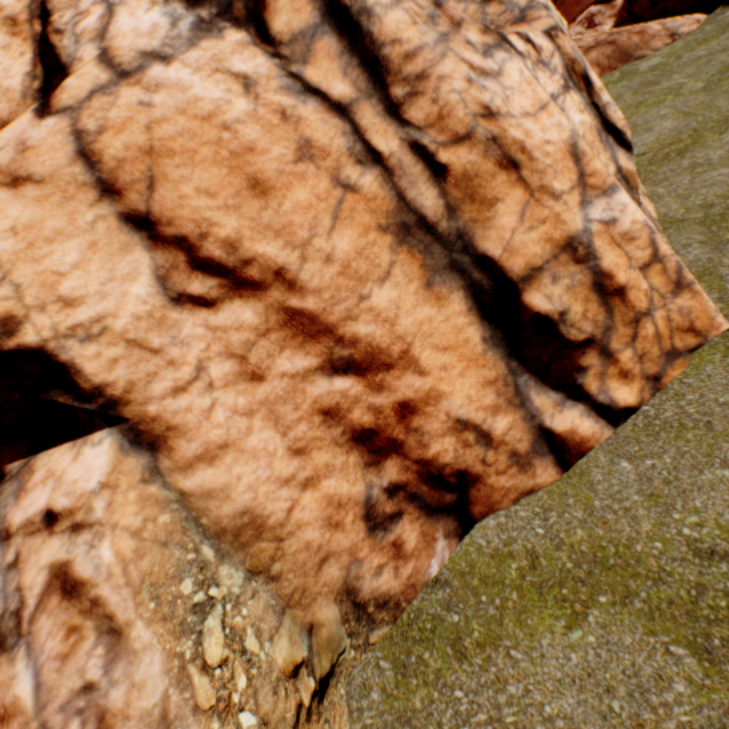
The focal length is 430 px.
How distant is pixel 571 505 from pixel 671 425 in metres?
1.74

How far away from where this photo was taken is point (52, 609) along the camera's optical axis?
344cm

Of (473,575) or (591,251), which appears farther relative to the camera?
(591,251)

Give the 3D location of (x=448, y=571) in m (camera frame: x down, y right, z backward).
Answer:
(2.55, 1.06, -5.42)

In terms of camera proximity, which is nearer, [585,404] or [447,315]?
[447,315]

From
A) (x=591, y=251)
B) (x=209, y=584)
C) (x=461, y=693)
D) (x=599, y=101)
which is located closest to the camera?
(x=209, y=584)

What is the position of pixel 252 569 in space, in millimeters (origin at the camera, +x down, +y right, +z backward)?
(2177, -1186, -4743)

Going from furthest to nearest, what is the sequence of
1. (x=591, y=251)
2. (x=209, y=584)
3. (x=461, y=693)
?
(x=591, y=251), (x=461, y=693), (x=209, y=584)

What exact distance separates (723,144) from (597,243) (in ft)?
21.3

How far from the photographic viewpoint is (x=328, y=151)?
4.96 m

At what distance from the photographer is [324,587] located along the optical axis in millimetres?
5042

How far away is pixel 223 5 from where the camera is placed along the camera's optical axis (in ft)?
16.5

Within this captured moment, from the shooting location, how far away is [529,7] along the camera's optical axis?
6761mm

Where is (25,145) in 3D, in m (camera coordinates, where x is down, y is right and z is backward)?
(-2.29, -3.51, -4.46)

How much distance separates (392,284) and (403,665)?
437 centimetres

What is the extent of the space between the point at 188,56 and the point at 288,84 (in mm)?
1157

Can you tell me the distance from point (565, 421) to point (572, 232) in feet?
8.45

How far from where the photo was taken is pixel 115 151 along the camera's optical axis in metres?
4.50

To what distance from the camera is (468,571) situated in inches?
209

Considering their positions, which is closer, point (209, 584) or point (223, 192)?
point (209, 584)

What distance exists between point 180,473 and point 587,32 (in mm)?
23350

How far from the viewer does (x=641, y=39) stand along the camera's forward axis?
46.5 ft

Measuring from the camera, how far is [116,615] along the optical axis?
138 inches
